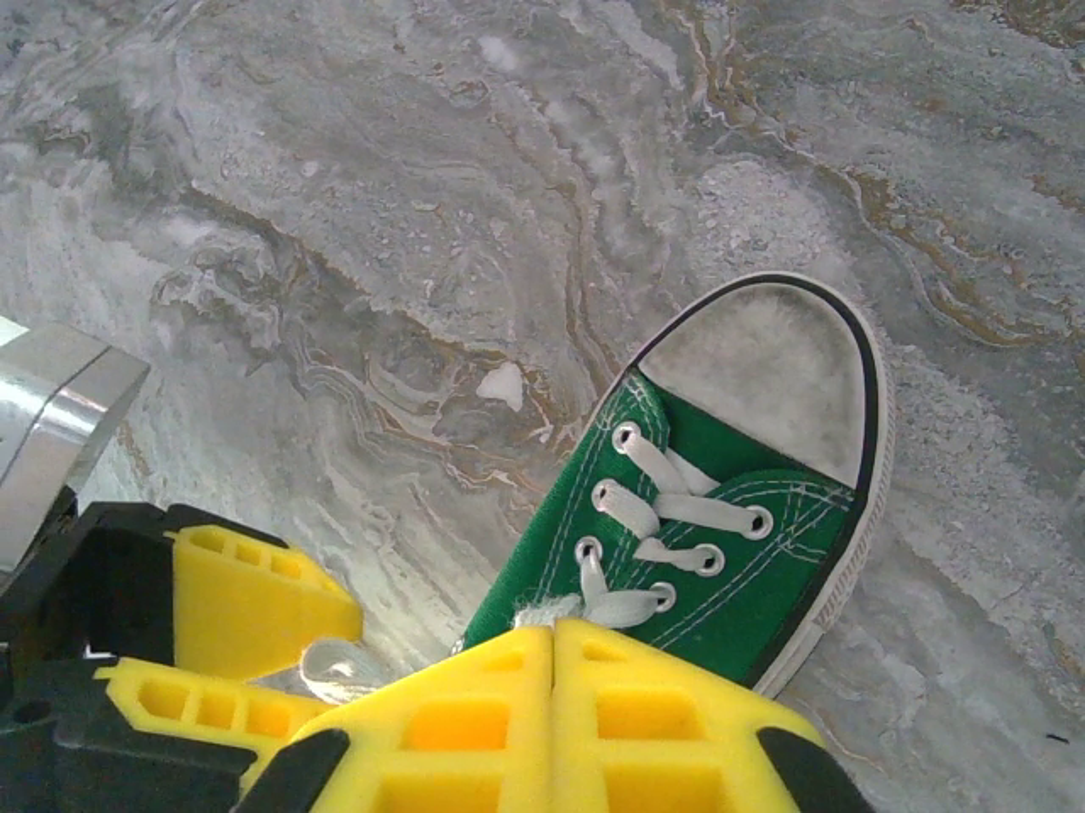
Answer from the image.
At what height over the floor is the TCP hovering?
Around 13.1 cm

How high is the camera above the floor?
Around 22.5 cm

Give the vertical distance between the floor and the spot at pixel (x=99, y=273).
Around 0.0 cm

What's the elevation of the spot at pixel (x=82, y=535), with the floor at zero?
Around 9.8 cm

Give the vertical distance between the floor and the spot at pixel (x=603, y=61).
Around 0.0 cm

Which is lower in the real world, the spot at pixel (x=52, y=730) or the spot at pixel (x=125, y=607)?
The spot at pixel (x=125, y=607)

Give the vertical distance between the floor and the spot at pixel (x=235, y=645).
Around 5.2 cm

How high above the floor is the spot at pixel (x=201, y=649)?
Around 5.7 cm

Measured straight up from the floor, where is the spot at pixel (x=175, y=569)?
Around 7.5 cm

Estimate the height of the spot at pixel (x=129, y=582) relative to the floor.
Around 8.0 cm

